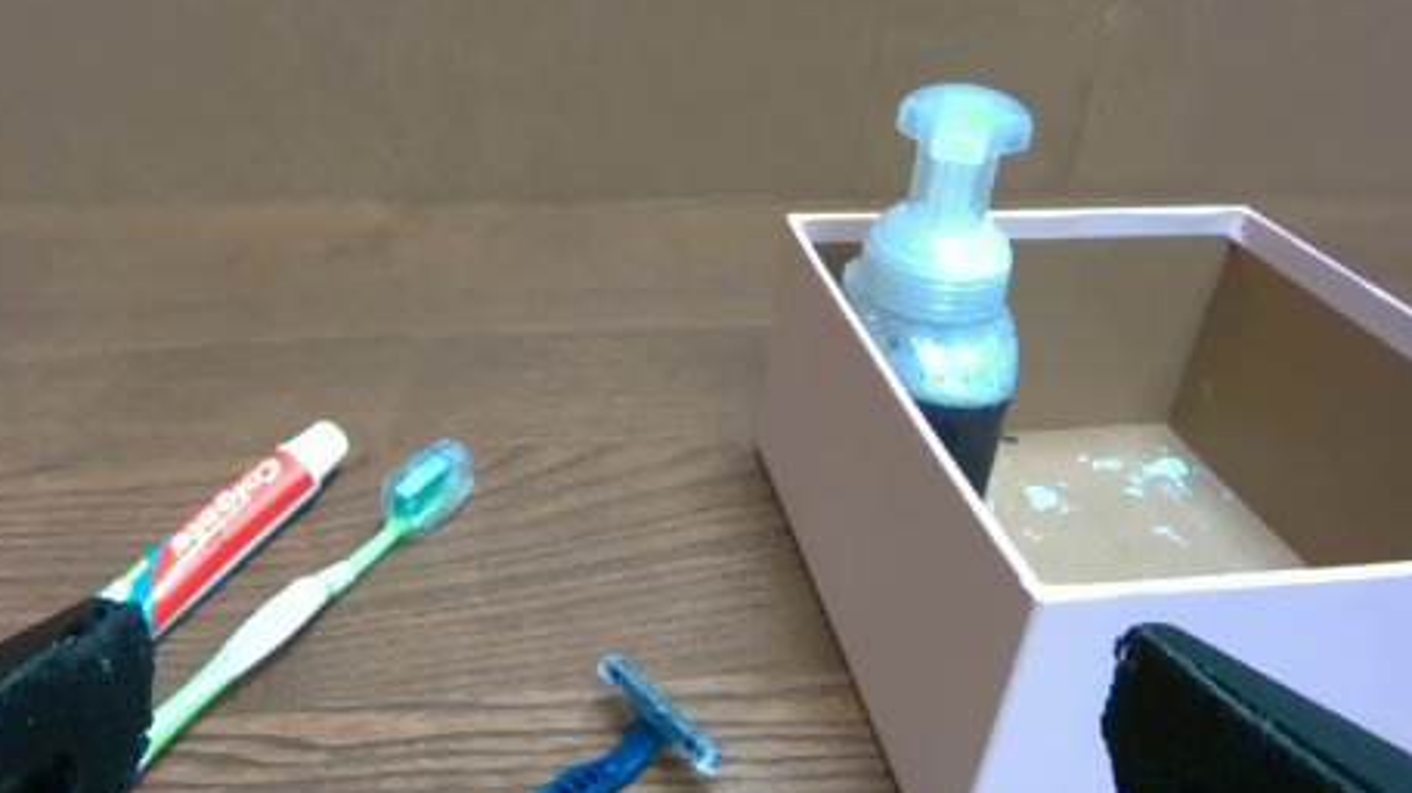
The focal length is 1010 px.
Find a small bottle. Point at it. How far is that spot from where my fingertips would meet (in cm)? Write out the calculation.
Where the fingertips would meet: pixel (617, 660), depth ≈ 9.5 cm
Small bottle: pixel (927, 274), depth ≈ 27.7 cm
Ahead = object depth - fingertip depth = 27.7 - 9.5 = 18.2 cm
Right of the fingertips ≈ 8.4 cm
Down from the fingertips ≈ -4.2 cm
Total distance = sqrt(ahead^2 + right^2 + down^2) = sqrt(18.2^2 + 8.4^2 + (-4.2)^2) = 20.5 cm
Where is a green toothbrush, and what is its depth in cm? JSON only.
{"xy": [425, 487], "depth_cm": 35.1}
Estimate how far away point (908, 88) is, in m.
0.610
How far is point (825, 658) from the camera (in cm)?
31.6
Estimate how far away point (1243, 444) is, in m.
0.389
